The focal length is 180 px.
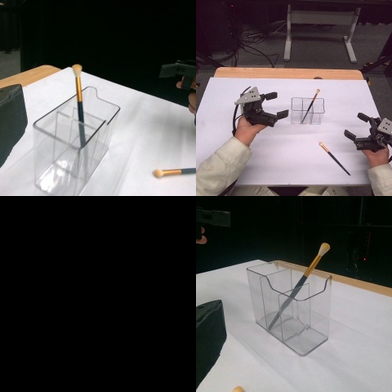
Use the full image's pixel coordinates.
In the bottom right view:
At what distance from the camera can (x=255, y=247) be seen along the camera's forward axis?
1.432 meters

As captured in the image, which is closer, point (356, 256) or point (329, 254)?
point (329, 254)

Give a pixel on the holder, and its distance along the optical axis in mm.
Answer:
(300, 334), 227 mm

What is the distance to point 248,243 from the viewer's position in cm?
137.8

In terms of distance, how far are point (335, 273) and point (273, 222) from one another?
2.515 ft

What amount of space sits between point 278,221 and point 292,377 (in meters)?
1.526

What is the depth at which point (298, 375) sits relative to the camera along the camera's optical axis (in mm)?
216

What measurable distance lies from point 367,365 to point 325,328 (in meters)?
0.072

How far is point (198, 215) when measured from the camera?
0.993ft

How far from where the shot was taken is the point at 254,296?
294 mm

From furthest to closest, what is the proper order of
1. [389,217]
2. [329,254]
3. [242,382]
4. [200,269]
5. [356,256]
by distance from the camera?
[356,256]
[329,254]
[389,217]
[200,269]
[242,382]

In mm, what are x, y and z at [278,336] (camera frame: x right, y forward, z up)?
(-25, 274, -66)

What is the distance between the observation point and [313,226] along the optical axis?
1.382 meters

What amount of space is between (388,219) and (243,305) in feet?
5.081

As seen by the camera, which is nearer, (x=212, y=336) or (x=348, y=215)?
(x=212, y=336)

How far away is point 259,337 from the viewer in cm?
28.4

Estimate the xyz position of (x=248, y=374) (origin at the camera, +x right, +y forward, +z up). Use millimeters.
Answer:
(-56, 219, -100)

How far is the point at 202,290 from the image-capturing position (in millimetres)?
468
